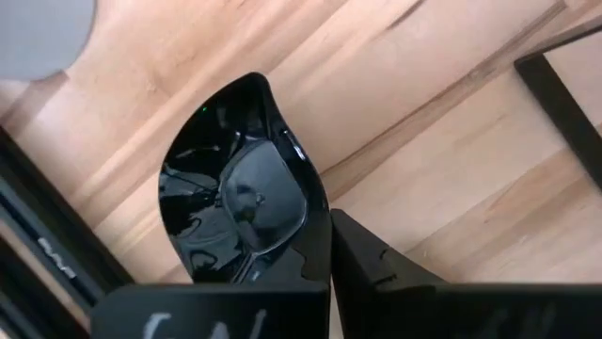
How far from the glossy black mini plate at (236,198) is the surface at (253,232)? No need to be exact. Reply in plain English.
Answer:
approx 17 mm
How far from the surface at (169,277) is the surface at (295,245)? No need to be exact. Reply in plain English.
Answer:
approx 135 mm
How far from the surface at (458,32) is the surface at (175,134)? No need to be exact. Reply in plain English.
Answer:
approx 146 mm
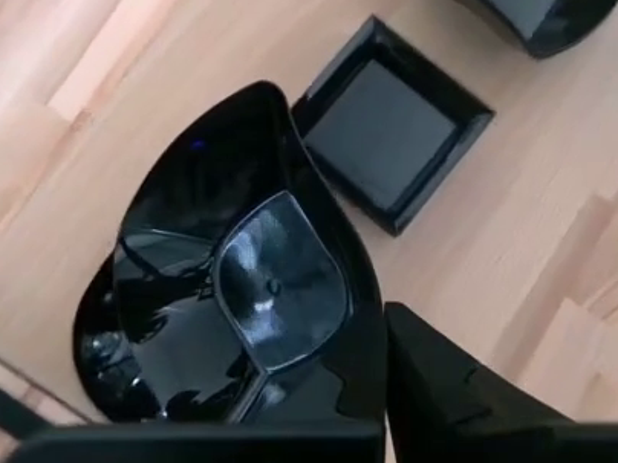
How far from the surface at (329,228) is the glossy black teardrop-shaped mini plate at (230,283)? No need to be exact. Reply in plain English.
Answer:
approx 31 mm
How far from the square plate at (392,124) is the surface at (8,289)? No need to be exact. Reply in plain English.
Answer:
approx 166 mm
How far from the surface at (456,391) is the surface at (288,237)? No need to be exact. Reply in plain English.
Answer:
approx 73 mm
